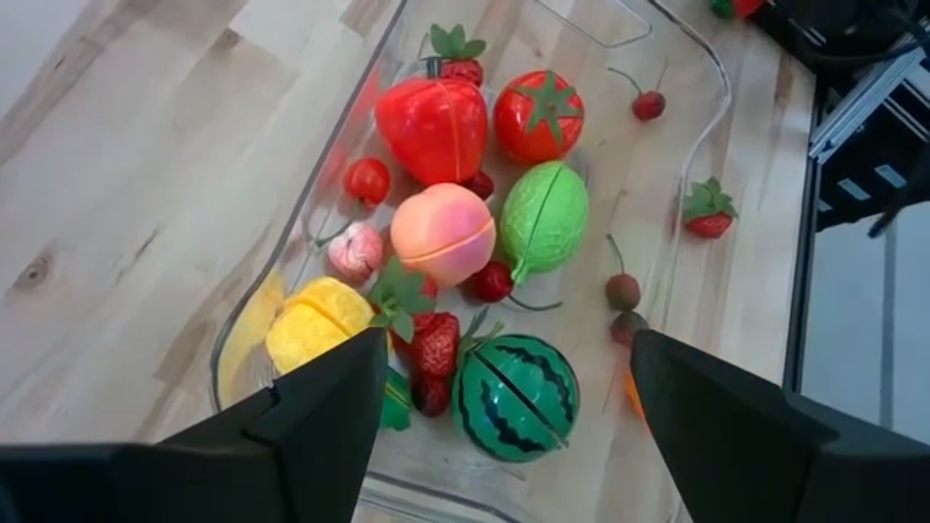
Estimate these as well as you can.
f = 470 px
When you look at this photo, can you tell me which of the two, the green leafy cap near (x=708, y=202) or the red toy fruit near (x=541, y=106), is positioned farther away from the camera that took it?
green leafy cap
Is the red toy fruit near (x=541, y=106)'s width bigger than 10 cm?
no
